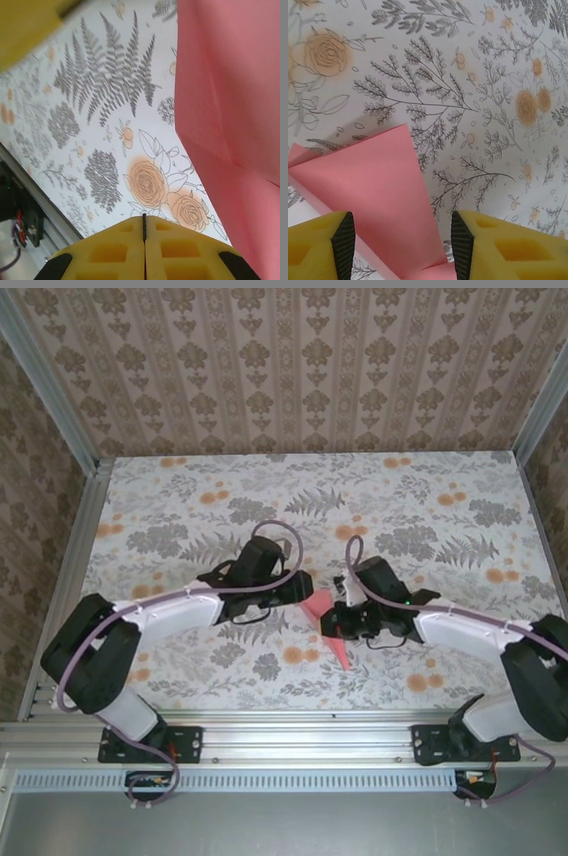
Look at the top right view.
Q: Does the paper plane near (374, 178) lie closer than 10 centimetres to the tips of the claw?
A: Yes
